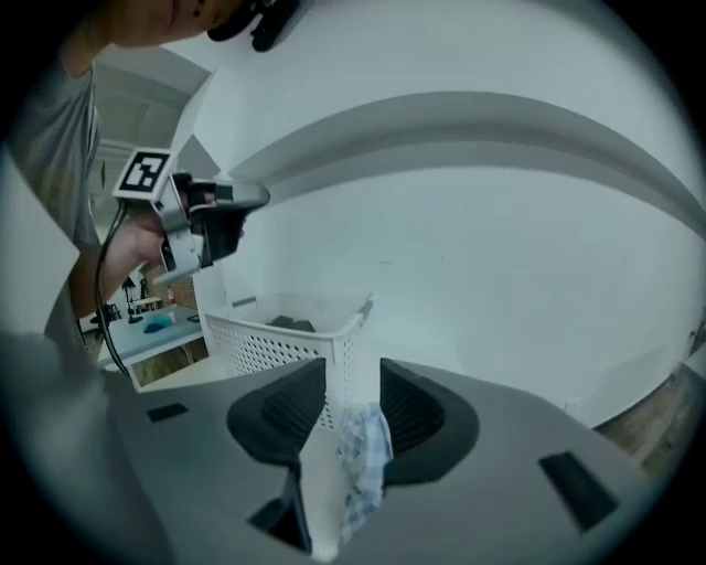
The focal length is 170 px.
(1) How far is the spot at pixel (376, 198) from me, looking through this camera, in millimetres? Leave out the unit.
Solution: 510
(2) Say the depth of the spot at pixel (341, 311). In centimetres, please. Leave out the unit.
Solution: 44.4
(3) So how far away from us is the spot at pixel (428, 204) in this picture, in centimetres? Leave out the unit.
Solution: 45.8
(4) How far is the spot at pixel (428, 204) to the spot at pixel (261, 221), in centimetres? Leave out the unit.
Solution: 69.5
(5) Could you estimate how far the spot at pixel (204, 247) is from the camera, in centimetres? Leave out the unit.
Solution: 18.6
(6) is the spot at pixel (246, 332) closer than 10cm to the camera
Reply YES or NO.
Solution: NO
